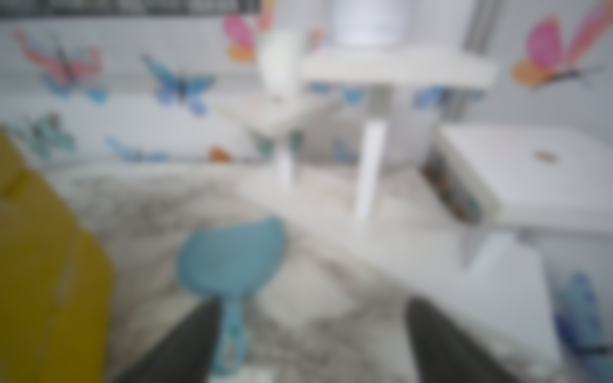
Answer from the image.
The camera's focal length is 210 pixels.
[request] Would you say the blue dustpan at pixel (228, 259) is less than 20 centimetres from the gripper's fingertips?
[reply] No.
